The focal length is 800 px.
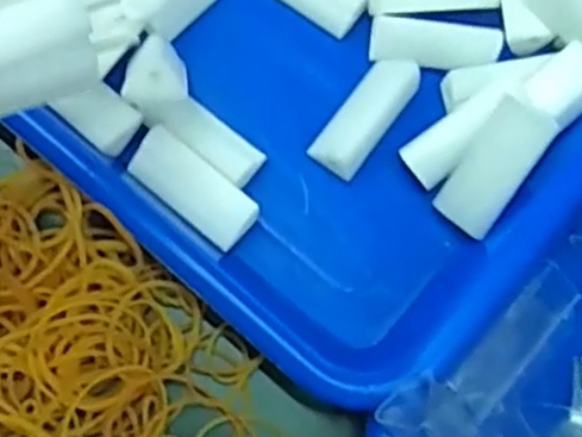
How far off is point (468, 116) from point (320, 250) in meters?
0.068

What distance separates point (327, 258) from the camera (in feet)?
0.920

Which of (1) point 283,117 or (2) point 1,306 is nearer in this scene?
(2) point 1,306

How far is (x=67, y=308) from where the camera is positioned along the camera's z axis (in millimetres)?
249

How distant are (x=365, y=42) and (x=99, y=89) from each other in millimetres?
99

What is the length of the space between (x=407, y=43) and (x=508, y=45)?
0.118 ft

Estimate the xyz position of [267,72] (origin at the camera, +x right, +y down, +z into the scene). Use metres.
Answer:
(-0.009, -0.054, 0.295)

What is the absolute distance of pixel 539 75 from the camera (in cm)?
28.4

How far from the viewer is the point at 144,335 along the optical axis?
26.5cm

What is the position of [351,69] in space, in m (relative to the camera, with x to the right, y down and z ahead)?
(0.022, -0.055, 0.298)

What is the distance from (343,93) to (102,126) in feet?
0.286

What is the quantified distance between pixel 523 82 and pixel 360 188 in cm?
6.7

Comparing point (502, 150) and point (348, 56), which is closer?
point (502, 150)

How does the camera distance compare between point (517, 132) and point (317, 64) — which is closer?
point (517, 132)

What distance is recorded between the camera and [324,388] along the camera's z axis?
0.247 metres

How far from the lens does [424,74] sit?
29.7 centimetres

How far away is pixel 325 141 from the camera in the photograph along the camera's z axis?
28.7cm

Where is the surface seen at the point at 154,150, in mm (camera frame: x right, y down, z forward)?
(-47, -23, 274)

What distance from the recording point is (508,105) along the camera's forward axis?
0.260 metres

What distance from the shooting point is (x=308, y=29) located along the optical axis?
30.1 cm

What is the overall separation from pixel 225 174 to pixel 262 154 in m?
0.020
